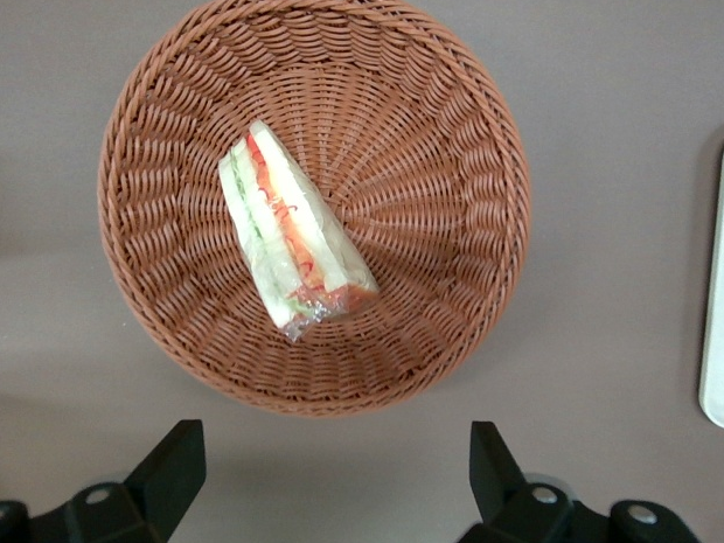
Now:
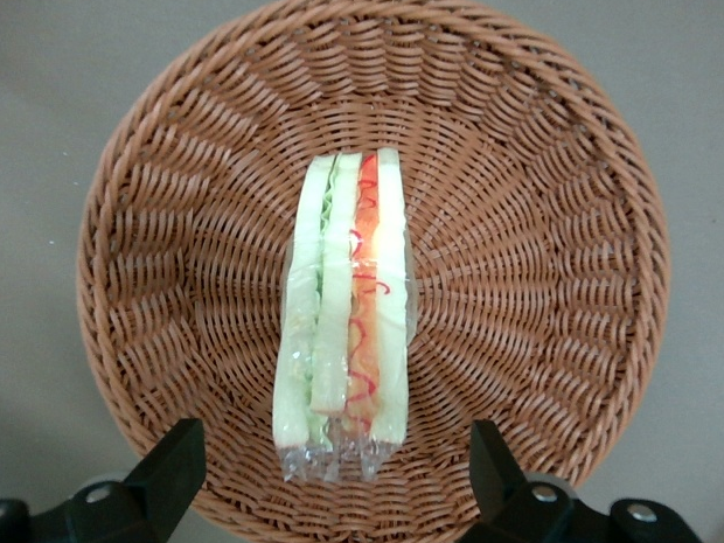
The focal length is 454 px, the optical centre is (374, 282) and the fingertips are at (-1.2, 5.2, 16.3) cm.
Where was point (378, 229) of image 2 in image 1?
[271, 176]
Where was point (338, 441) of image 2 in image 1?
[309, 305]
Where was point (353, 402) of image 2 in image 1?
[305, 279]
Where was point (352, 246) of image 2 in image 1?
[264, 198]
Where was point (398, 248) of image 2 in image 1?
[290, 179]
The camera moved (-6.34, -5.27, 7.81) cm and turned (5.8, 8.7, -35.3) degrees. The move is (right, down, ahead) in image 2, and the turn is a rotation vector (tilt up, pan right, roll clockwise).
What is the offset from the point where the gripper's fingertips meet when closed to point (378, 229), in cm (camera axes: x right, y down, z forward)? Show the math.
Same point in image 1: (271, 176)
Lens distortion: small
With the camera's turn undone = (271, 176) rotated by (-5.8, -8.7, 35.3) degrees = (272, 157)
Disparity in x = 272 - 378 = -106 px
Pixels from centre = 272 - 374 = -102 px
Depth = (focal length * move right - pixels from centre * move ahead) / disparity = (454 * (-6.34) - (-102) * 7.81) / (-106) = (-2878.36 - (-796.62)) / (-106) = -2081.74 / (-106) = 19.6 cm
Right of the camera = (x - centre x) * depth / focal length = (378 - 374) * 19.6 / 454 = 0.2 cm
Down from the camera = (y - centre y) * depth / focal length = (229 - 282) * 19.6 / 454 = -2.3 cm
From the fingertips = (right, down, depth) - fingertips = (0.2, -2.3, 19.6) - (-1.2, 5.2, 16.3) = (1.4, -7.5, 3.3) cm
Between the fingers? no
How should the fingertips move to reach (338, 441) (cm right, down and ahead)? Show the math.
Same point in image 1: (309, 305)
Lens distortion: small
With the camera's turn undone = (309, 305) rotated by (-5.8, -8.7, 35.3) degrees = (225, 285)
Disparity in y = 285 - 441 = -156 px
Pixels from centre = 285 - 282 = 3 px
Depth = (focal length * move down - pixels from centre * move ahead) / disparity = (454 * (-5.27) - 3 * 7.81) / (-156) = (-2392.58 - 23.43) / (-156) = -2416.01 / (-156) = 15.5 cm
Right of the camera = (x - centre x) * depth / focal length = (338 - 374) * 15.5 / 454 = -1.2 cm
Down from the camera = (y - centre y) * depth / focal length = (441 - 282) * 15.5 / 454 = 5.4 cm
From the fingertips = (right, down, depth) - fingertips = (-1.2, 5.4, 15.5) - (-1.2, 5.2, 16.3) = (0.0, 0.2, -0.8) cm
Between the fingers? yes
